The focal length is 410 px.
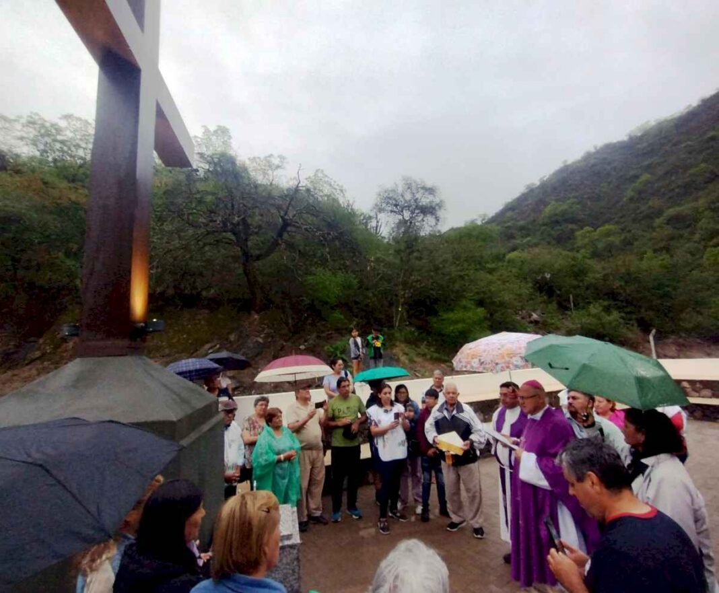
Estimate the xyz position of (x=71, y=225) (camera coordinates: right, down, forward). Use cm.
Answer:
(-1108, -272, 1584)

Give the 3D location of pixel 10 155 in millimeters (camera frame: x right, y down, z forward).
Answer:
(-13808, -5566, 16312)

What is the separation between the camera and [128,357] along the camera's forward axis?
12.0 ft

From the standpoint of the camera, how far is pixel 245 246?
15672 millimetres

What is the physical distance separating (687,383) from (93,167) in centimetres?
1488

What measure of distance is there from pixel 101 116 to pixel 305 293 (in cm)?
1398

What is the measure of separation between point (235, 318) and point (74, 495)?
16677 millimetres

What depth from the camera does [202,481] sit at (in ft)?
11.4

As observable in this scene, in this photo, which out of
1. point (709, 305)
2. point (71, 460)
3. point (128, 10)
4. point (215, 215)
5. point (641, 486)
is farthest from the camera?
point (709, 305)

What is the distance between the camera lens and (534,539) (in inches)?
136

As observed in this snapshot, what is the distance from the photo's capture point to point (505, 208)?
7962cm

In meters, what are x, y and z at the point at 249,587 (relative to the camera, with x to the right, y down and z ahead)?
(-0.40, 1.05, 1.48)

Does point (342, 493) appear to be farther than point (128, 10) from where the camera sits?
Yes

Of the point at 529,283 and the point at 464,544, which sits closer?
the point at 464,544

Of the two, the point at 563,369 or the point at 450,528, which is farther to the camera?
the point at 450,528

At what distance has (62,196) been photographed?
15.6 metres

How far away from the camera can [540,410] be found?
3.47m

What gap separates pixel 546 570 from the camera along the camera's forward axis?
3408mm

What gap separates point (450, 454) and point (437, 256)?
17112 millimetres

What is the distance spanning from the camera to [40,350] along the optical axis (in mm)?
16109

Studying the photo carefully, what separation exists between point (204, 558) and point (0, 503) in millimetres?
1484

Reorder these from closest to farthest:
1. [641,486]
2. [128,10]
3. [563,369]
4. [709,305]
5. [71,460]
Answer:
[71,460] < [641,486] < [563,369] < [128,10] < [709,305]

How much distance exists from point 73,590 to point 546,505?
3301mm
